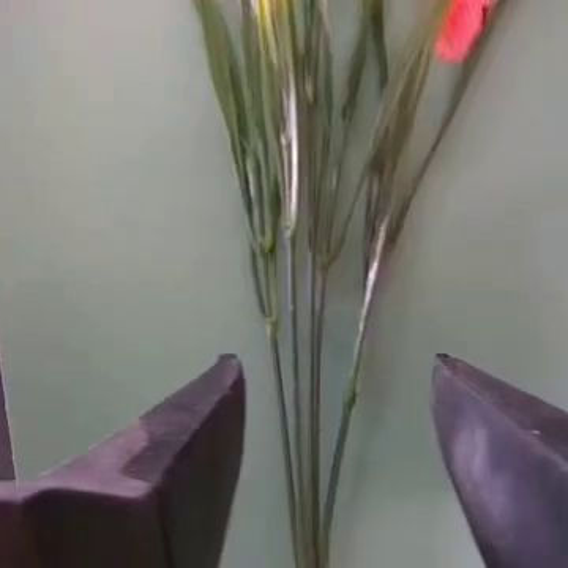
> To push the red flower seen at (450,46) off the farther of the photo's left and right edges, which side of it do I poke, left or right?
right
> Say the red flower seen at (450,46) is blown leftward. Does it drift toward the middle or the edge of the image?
the middle
